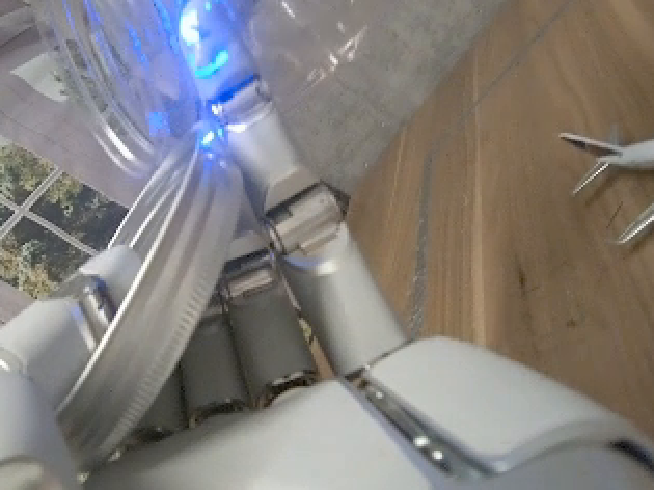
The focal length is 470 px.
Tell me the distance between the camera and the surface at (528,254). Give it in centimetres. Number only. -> 44.4
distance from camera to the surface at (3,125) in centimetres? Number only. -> 68.2
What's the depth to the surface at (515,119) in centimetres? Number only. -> 60.1
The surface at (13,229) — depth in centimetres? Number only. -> 58.5
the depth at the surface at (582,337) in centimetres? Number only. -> 34.9
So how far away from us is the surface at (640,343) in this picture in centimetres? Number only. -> 31.4
